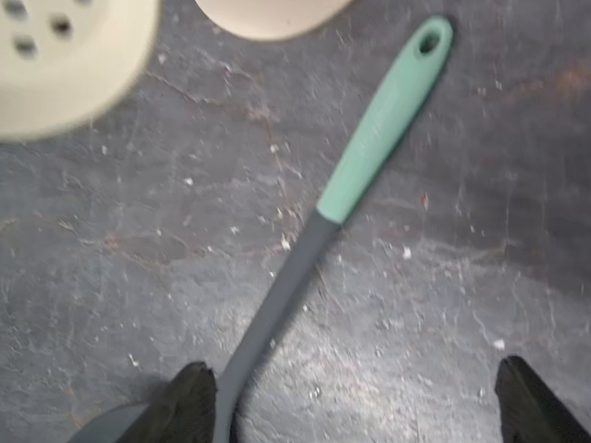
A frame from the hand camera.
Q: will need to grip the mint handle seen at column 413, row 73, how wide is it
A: 2 cm.
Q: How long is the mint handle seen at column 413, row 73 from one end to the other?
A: 10 cm.
